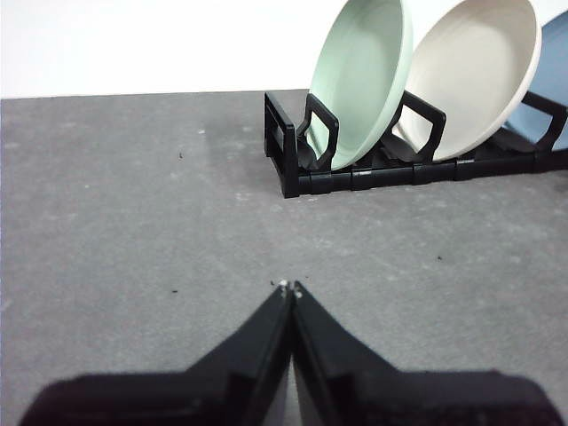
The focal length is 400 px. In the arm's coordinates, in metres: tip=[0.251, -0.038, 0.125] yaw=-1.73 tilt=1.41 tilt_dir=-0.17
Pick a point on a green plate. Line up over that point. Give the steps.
Green plate: pixel (361, 82)
Where the gripper would land: below the image
Gap right in the image ≈ 0.082 m
Gap up in the image ≈ 0.366 m
Image right, in the arm's axes = (cos(yaw), sin(yaw)) = (cos(-1.73), sin(-1.73)) = (-0.159, -0.987)
Image up, in the arm's axes = (-sin(yaw), cos(yaw)) = (0.987, -0.159)
Move = gap right × image right + gap up × image up = 0.082 × (-0.159, -0.987) + 0.366 × (0.987, -0.159) = (0.348, -0.139) m
Target = tip + move = (0.251, -0.038) + (0.348, -0.139) = (0.599, -0.177) m
Length of the move = √(0.348² + (-0.139)²) = 0.375 m
Lined up to begin with (within 0.02 m)? 0.375 ≥ 0.02, so no
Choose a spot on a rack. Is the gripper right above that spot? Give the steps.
Rack: pixel (293, 151)
Where the gripper would land: below the image
Gap right in the image ≈ 0.007 m
Gap up in the image ≈ 0.275 m
Image right, in the arm's axes = (cos(yaw), sin(yaw)) = (cos(-1.73), sin(-1.73)) = (-0.159, -0.987)
Image up, in the arm's axes = (-sin(yaw), cos(yaw)) = (0.987, -0.159)
Move = gap right × image right + gap up × image up = 0.007 × (-0.159, -0.987) + 0.275 × (0.987, -0.159) = (0.270, -0.051) m
Target = tip + move = (0.251, -0.038) + (0.270, -0.051) = (0.521, -0.089) m
Length of the move = √(0.270² + (-0.051)²) = 0.275 m
Lined up (within 0.02 m)? 0.275 ≥ 0.02, so no
